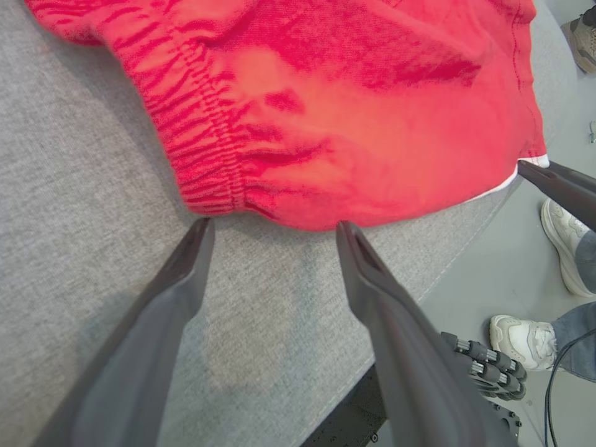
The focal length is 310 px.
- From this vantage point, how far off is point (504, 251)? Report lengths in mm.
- 755 mm
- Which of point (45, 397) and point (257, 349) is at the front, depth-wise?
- point (45, 397)
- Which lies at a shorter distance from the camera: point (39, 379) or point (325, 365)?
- point (39, 379)
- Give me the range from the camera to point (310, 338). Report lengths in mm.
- 126 mm
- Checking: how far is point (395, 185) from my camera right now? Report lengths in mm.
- 140 mm
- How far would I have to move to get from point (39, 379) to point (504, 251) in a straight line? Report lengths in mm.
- 876 mm
